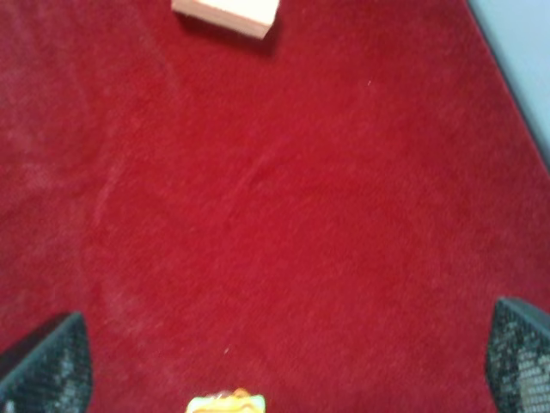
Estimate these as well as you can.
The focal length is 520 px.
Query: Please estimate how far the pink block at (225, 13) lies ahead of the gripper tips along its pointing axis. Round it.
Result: The fingertips would come level with the pink block at (225, 13) after a forward move of 10 inches.
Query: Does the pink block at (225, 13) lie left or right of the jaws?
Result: Measured against the claw, the pink block at (225, 13) lies left.
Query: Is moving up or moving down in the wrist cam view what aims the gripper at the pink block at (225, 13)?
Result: From the wrist cam's viewpoint, getting the tool on the pink block at (225, 13) means going up.
